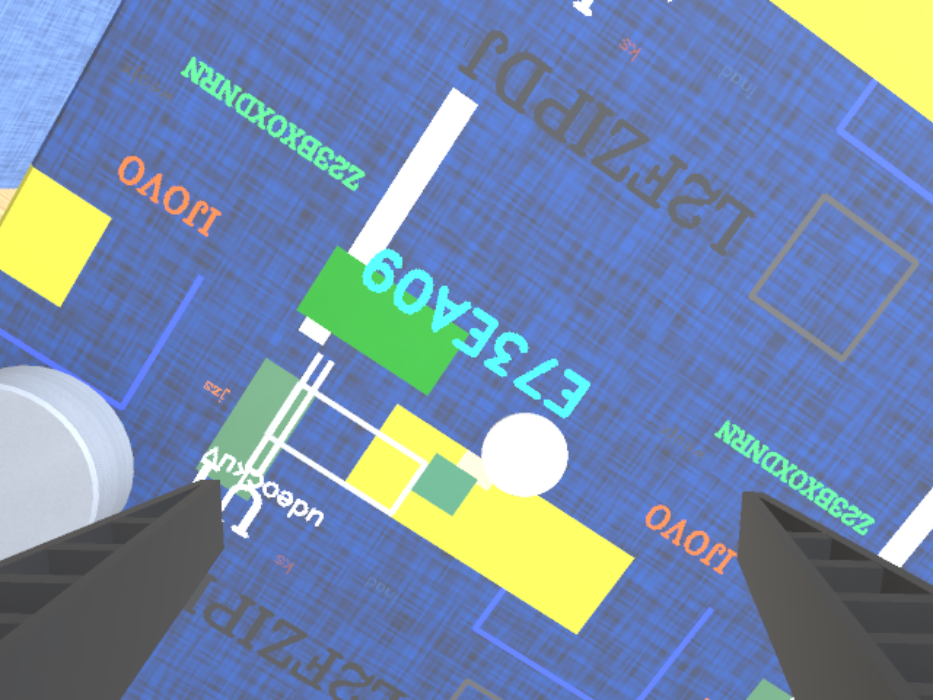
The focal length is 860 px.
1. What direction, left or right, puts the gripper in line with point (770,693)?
right
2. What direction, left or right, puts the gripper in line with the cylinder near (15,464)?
left
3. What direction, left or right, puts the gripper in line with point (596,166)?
right
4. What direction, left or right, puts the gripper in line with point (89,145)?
left
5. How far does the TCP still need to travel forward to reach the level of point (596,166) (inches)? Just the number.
3.8
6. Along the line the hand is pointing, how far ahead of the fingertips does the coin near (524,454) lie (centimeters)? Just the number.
9.1
